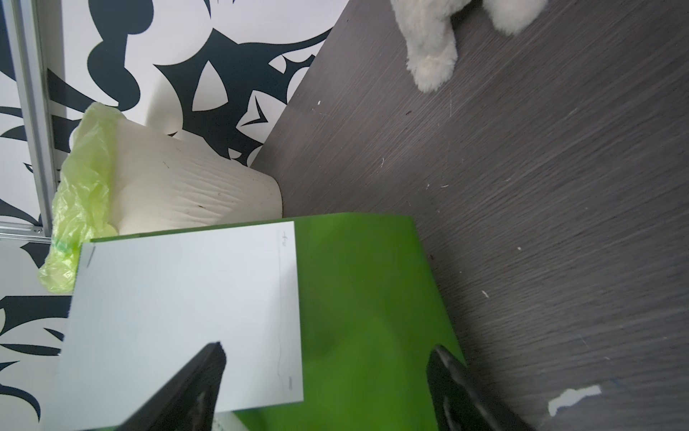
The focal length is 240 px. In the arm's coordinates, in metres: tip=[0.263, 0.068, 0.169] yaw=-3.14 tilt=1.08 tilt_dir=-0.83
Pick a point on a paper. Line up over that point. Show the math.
Paper: at (168, 293)
Spot straight below the gripper: (490, 320)
Error right in the picture ≈ -0.100 m
Error up in the picture ≈ 0.019 m
Picture right, in the arm's axes = (cos(yaw), sin(yaw)) = (cos(-3.14), sin(-3.14)) = (-1.000, -0.002)
Picture up, in the arm's axes = (-sin(yaw), cos(yaw)) = (0.002, -1.000)
Move = error right × picture right + error up × picture up = -0.100 × (-1.000, -0.002) + 0.019 × (0.002, -1.000) = (0.100, -0.019) m
Goal = tip + move = (0.263, 0.068) + (0.100, -0.019) = (0.363, 0.049) m
Distance to move = √(0.100² + (-0.019)²) = 0.102 m
Already lined up (within 0.02 m)? 0.102 ≥ 0.02, so no
